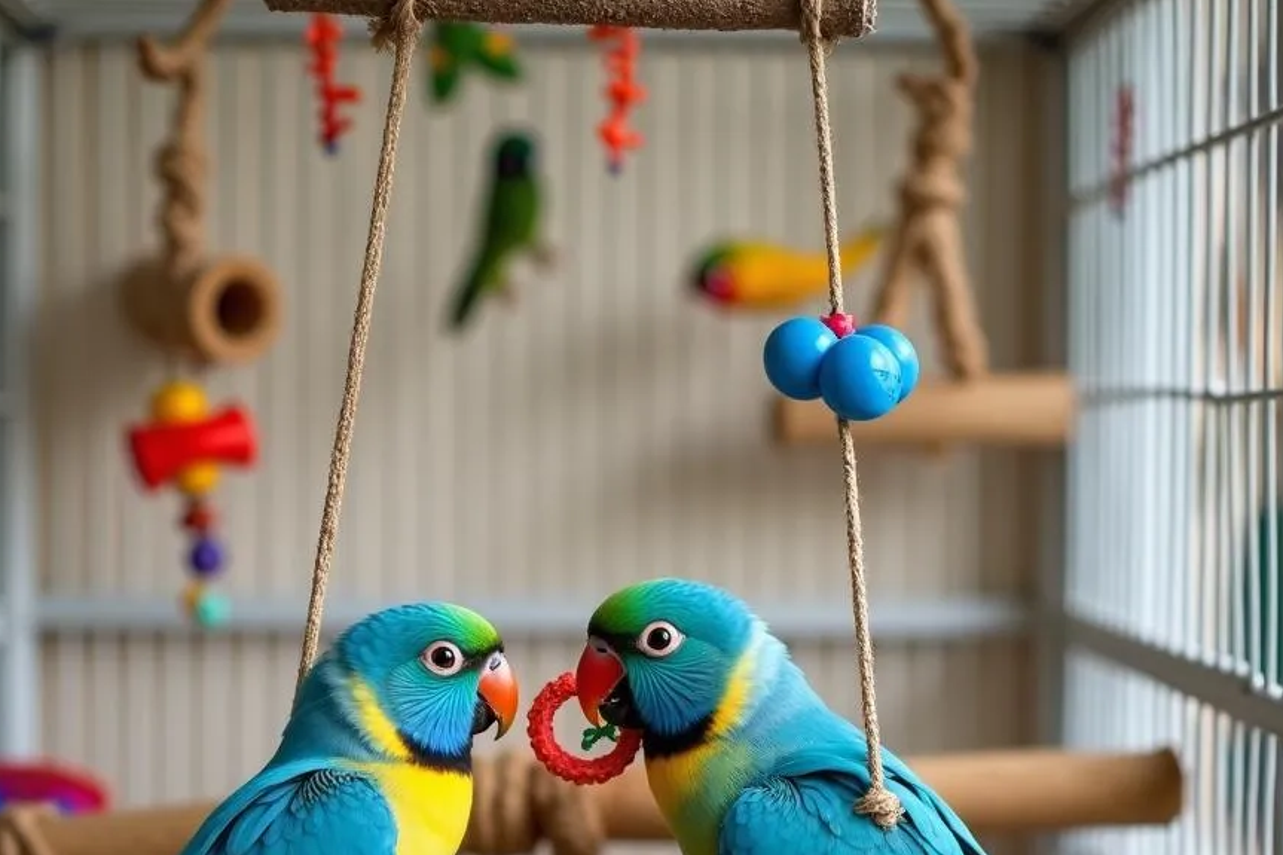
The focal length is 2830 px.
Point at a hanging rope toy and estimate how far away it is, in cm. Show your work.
Pixel: (195, 479)
Opposite edges: (183, 381), (211, 625)
Apparent span = sqrt((211 - 183)^2 + (625 - 381)^2) = 246 px
True span: about 12.7 cm
Depth = focal length * true span / apparent span = 2830 * 12.7 / 246 = 146.1 cm
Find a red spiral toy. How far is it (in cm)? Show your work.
Pixel: (620, 91)
Opposite edges: (619, 28), (619, 171)
Apparent span = 171 - 28 = 143 px
True span: about 6.8 cm
Depth = focal length * true span / apparent span = 2830 * 6.8 / 143 = 134.6 cm
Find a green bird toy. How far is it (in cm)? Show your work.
Pixel: (504, 225)
Opposite edges: (461, 327), (529, 137)
Apparent span = sqrt((529 - 461)^2 + (327 - 137)^2) = 202 px
True span: about 10.6 cm
Depth = focal length * true span / apparent span = 2830 * 10.6 / 202 = 148.5 cm
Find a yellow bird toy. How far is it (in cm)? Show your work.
Pixel: (773, 272)
Opposite edges: (690, 284), (876, 253)
Apparent span = sqrt((876 - 690)^2 + (284 - 253)^2) = 189 px
True span: about 9.9 cm
Depth = focal length * true span / apparent span = 2830 * 9.9 / 189 = 148.2 cm
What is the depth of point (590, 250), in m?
1.56
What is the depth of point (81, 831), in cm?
139.0
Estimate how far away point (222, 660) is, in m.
1.59
